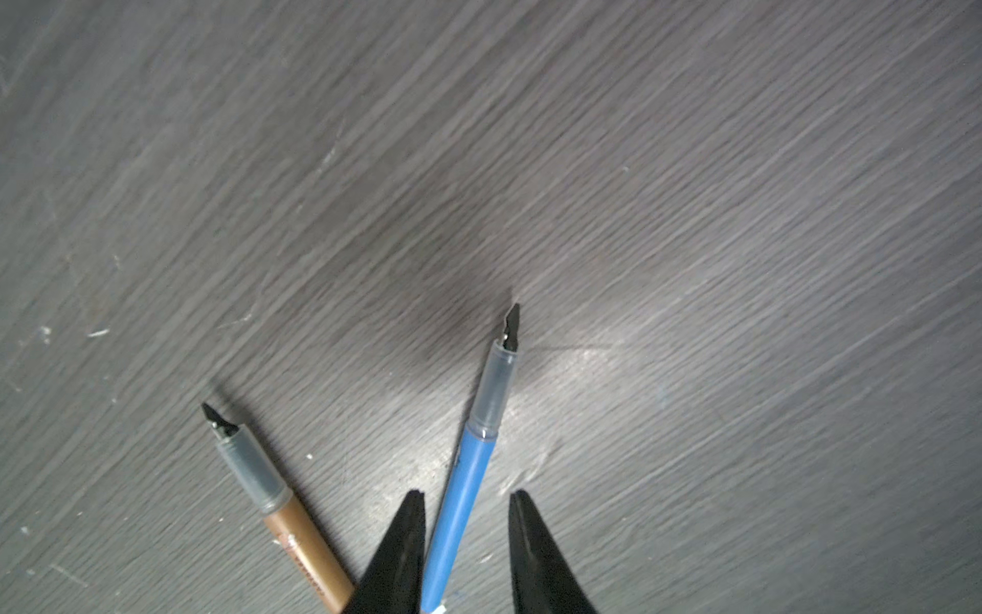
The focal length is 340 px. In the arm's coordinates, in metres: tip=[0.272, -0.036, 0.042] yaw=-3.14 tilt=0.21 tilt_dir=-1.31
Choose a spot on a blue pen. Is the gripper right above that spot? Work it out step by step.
Blue pen: pixel (467, 479)
Where the gripper would land: (469, 448)
Error right in the image ≈ 0.000 m
Error up in the image ≈ -0.012 m
Image right, in the arm's axes = (cos(yaw), sin(yaw)) = (cos(-3.14), sin(-3.14)) = (-1.000, -0.002)
Image up, in the arm's axes = (-sin(yaw), cos(yaw)) = (0.002, -1.000)
Move = error right × image right + error up × image up = 0.000 × (-1.000, -0.002) + (-0.012) × (0.002, -1.000) = (0.000, 0.012) m
New position = tip + move = (0.272, -0.036) + (0.000, 0.012) = (0.272, -0.024) m
Length of the move = √(0.000² + 0.012²) = 0.012 m
Lined up (within 0.02 m)? 0.012 < 0.02, so yes
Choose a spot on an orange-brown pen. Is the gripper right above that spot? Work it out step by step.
Orange-brown pen: pixel (297, 536)
Where the gripper would land: (469, 448)
Error right in the image ≈ -0.063 m
Error up in the image ≈ -0.036 m
Image right, in the arm's axes = (cos(yaw), sin(yaw)) = (cos(-3.14), sin(-3.14)) = (-1.000, -0.002)
Image up, in the arm's axes = (-sin(yaw), cos(yaw)) = (0.002, -1.000)
Move = error right × image right + error up × image up = -0.063 × (-1.000, -0.002) + (-0.036) × (0.002, -1.000) = (0.063, 0.036) m
New position = tip + move = (0.272, -0.036) + (0.063, 0.036) = (0.335, 0.000) m
Length of the move = √(0.063² + 0.036²) = 0.073 m
Lined up (within 0.02 m)? 0.073 ≥ 0.02, so no
